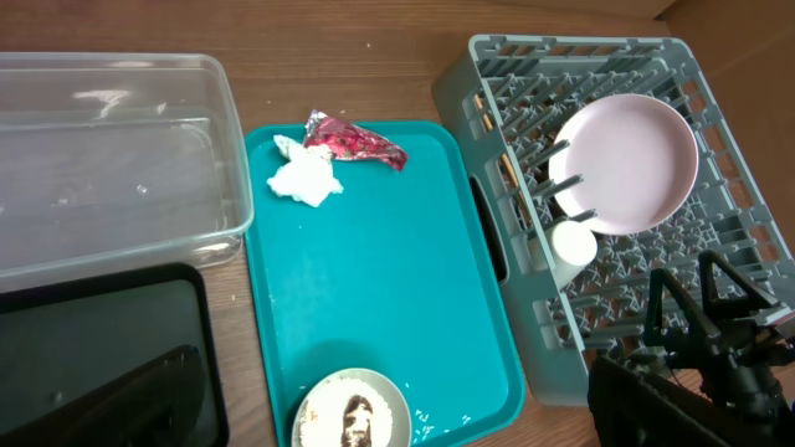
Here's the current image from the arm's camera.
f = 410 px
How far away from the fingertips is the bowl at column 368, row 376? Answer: 36.7 cm
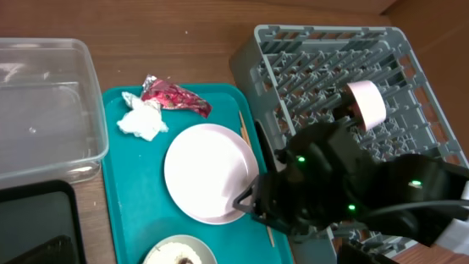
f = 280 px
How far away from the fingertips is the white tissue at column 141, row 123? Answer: 40.1 cm
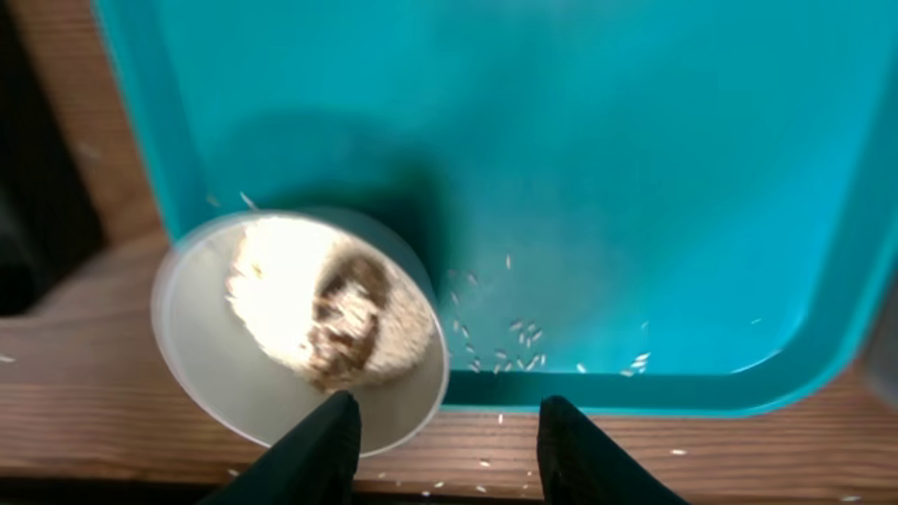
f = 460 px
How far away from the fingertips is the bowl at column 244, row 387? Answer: 16.1 cm
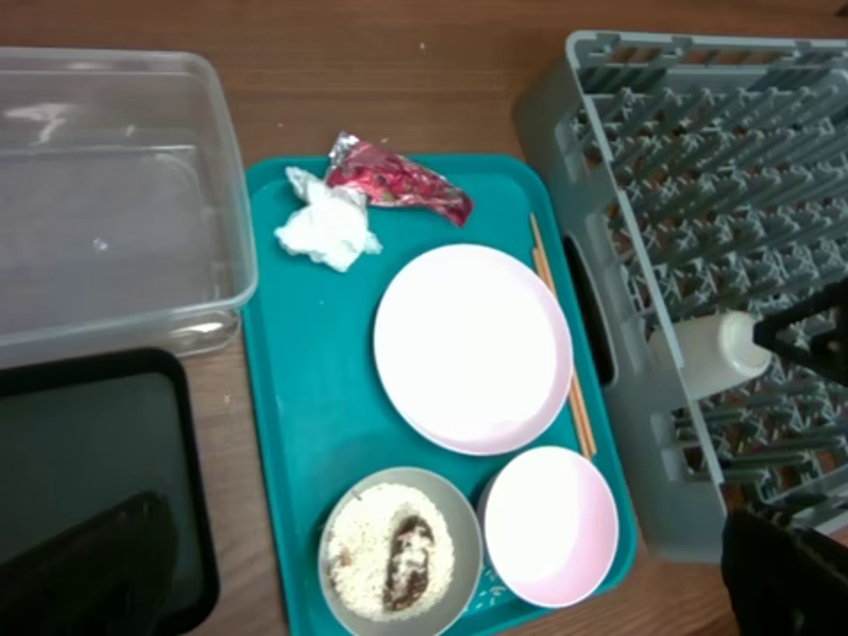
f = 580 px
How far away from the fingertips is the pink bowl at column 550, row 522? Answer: 41.7 cm
